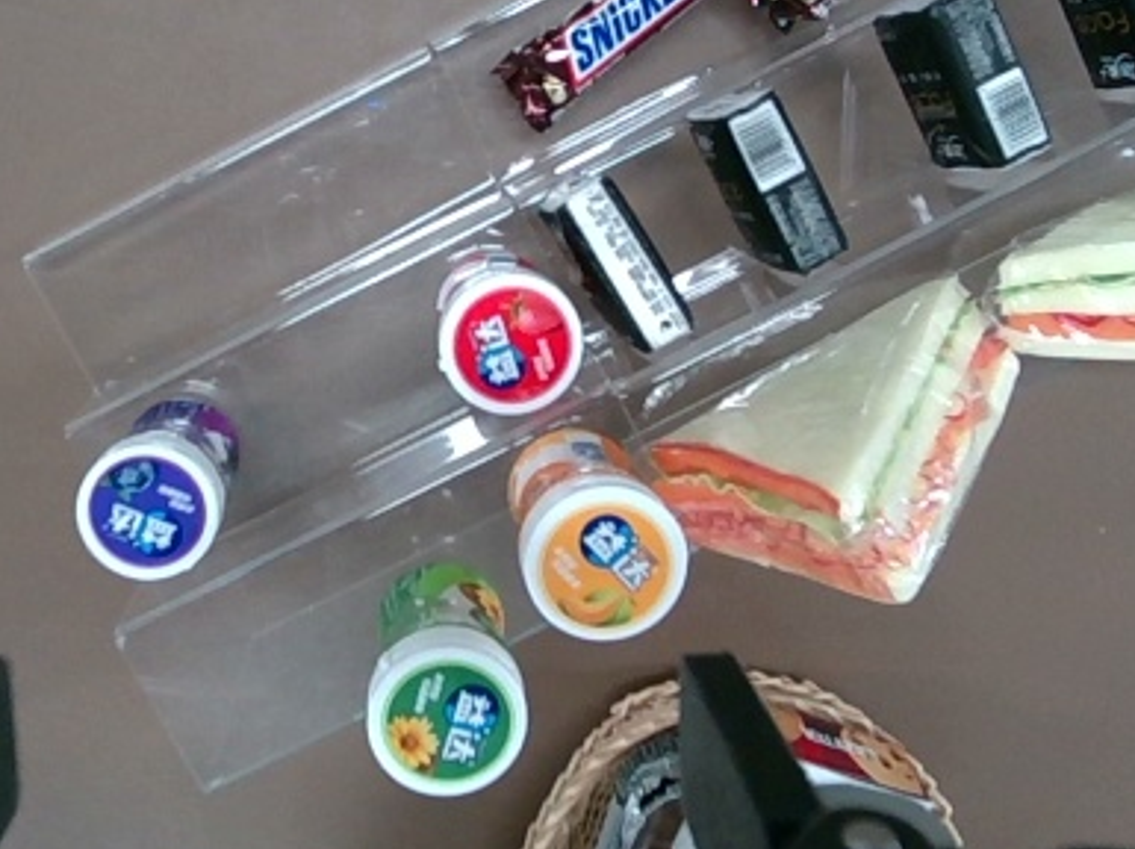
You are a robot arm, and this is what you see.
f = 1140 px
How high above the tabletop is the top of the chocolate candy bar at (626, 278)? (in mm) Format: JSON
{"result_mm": 142}
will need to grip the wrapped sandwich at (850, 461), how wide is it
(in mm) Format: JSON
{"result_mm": 90}
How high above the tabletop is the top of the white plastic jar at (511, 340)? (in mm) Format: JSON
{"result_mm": 168}
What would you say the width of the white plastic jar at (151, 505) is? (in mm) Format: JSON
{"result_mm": 52}
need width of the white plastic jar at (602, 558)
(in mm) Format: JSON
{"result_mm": 50}
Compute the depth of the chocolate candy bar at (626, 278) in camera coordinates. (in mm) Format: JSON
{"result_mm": 457}
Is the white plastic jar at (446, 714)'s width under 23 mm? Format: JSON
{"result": false}
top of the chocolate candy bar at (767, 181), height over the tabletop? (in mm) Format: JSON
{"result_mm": 140}
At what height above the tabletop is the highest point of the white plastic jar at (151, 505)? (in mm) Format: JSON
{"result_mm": 169}
